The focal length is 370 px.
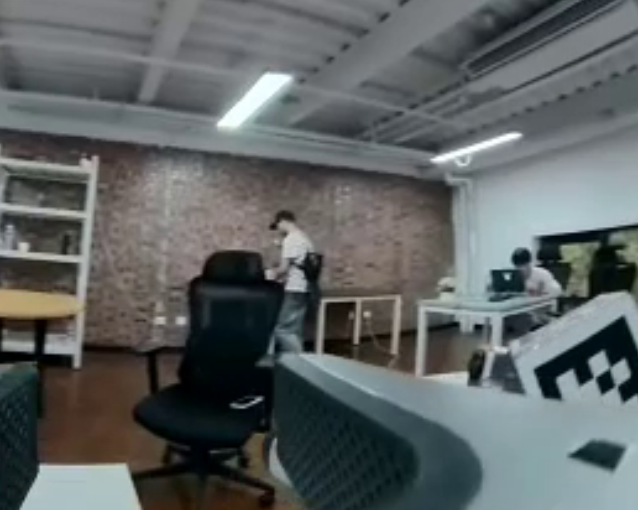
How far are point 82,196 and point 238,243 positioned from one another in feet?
6.537

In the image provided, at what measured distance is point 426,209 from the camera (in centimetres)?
665.9

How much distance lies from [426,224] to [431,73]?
3069 mm

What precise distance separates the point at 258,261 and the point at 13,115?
346.2 centimetres

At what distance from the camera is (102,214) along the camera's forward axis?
3667 mm

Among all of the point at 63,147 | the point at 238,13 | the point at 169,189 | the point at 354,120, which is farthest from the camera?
the point at 354,120

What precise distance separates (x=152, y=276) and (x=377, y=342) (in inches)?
129.06

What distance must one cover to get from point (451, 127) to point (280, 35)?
3248 mm

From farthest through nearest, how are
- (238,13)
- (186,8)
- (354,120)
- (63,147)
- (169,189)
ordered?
(354,120)
(169,189)
(63,147)
(238,13)
(186,8)

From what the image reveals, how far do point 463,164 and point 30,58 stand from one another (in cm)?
575.9

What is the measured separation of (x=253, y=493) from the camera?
72.10 inches

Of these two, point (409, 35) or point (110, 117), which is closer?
point (409, 35)

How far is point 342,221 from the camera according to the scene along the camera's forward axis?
5611 millimetres

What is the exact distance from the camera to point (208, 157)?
4.413 m

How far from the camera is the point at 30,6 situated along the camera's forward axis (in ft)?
6.129

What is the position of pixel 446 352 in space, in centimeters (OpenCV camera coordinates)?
(160.9, 121.6, 504.3)

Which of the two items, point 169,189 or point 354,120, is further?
point 354,120

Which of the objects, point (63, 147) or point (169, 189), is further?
point (169, 189)

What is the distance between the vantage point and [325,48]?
129.91 inches

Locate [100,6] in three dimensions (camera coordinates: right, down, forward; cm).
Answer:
(-154.6, -191.5, 211.5)

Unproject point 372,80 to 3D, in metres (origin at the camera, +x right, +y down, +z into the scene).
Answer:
(0.677, -1.866, 4.053)

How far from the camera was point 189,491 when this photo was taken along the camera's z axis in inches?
67.75

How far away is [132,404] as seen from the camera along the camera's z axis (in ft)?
8.225
